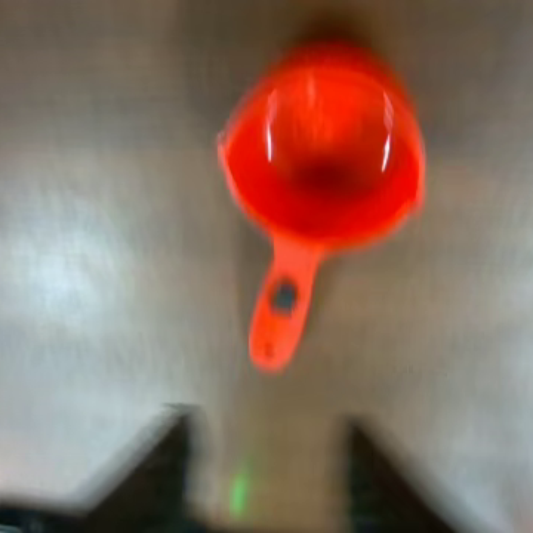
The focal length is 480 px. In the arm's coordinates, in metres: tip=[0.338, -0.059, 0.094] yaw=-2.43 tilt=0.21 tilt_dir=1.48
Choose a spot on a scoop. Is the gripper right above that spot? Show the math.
Scoop: at (322, 148)
Going straight down, the gripper lands at: (313, 232)
Error right in the picture ≈ 0.000 m
Error up in the picture ≈ 0.021 m
Picture right, in the arm's axes = (cos(yaw), sin(yaw)) = (cos(-2.43), sin(-2.43)) = (-0.757, -0.653)
Picture up, in the arm's axes = (-sin(yaw), cos(yaw)) = (0.653, -0.757)
Move = error right × picture right + error up × picture up = 0.000 × (-0.757, -0.653) + 0.021 × (0.653, -0.757) = (0.014, -0.016) m
New position = tip + move = (0.338, -0.059) + (0.014, -0.016) = (0.352, -0.075) m
Distance to move = √(0.014² + (-0.016)²) = 0.021 m
Lined up (within 0.02 m)? 0.021 ≥ 0.02, so no
